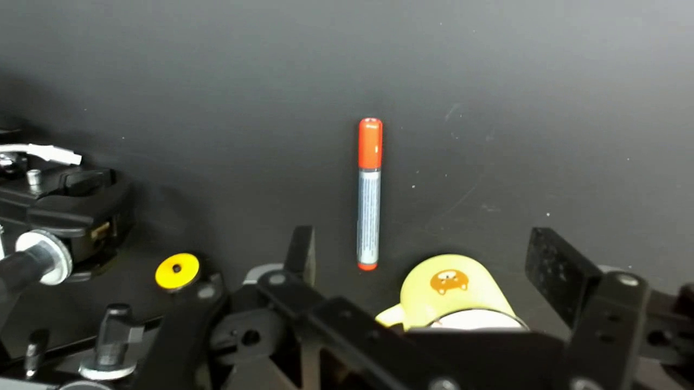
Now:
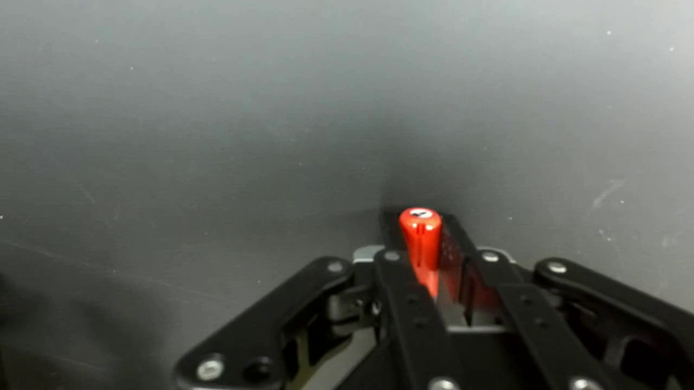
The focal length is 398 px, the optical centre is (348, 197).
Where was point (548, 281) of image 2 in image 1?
on the gripper
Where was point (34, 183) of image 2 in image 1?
[141, 118]
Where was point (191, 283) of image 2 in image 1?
[228, 173]
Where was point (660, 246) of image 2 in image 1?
[485, 141]
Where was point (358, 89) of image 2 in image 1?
[313, 59]
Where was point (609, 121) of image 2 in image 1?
[447, 72]
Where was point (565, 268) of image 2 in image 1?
on the gripper
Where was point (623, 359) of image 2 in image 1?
on the gripper
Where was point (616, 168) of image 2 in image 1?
[454, 98]
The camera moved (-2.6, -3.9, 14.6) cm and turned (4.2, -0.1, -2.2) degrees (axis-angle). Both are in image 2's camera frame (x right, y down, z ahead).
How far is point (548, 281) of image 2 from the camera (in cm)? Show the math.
Same point in image 1: it moves with the camera, so can't triangulate
Depth by eye ≈ 11.7 cm
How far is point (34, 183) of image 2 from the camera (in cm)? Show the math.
Same point in image 1: (141, 118)
Lens distortion: small
Without the rotation = (141, 118) rotated by (-4.2, 0.1, 2.2) degrees = (147, 140)
Parallax in x = 147 - 34 = 113 px
Pixels from centre = 147 - 348 = -201 px
Depth = (focal length × move right - pixels from centre × move ahead) / parallax = (398 × (-2.6) - (-201) × 14.6) / 113 = (-1034.8 - (-2934.6)) / 113 = 1899.8 / 113 = 16.8 cm
